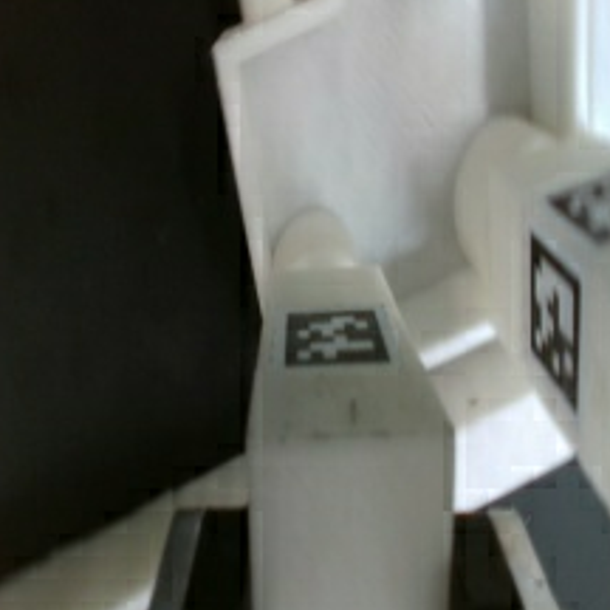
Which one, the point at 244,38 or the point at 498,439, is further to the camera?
the point at 498,439

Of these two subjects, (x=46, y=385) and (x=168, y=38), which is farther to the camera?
(x=46, y=385)

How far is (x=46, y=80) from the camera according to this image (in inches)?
5.50

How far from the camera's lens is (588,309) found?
0.298ft

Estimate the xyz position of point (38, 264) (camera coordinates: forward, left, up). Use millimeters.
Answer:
(152, 90, 8)

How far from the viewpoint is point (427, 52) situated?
145 mm

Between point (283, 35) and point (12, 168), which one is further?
point (12, 168)

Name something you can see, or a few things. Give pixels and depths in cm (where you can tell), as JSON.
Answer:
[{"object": "flat white slab", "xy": [360, 134], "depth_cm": 14.9}, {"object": "white bar", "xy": [340, 416]}, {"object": "tag", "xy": [557, 261], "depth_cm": 10.0}]

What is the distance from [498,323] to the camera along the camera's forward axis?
0.136 m

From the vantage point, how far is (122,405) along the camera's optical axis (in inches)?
6.50

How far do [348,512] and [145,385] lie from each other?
0.385ft

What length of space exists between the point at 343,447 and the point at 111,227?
114mm

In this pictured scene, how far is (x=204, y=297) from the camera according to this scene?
15.9 cm

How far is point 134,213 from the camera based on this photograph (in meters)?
0.151

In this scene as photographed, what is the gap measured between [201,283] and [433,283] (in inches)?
3.29

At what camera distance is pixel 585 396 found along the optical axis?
0.312 feet

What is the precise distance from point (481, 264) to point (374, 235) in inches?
1.42

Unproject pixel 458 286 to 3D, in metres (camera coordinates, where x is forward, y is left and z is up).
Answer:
(0.157, -0.054, 0.004)
